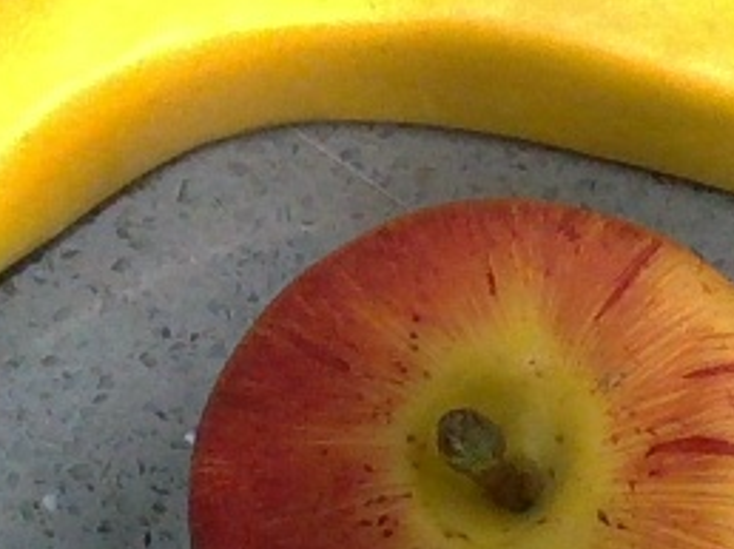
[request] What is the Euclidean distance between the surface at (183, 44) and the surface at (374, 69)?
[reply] 1.1 in.
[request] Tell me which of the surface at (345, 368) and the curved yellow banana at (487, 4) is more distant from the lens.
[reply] The curved yellow banana at (487, 4).
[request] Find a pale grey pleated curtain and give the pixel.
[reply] I don't see a pale grey pleated curtain.
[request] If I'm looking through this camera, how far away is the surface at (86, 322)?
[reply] 7.1 in.
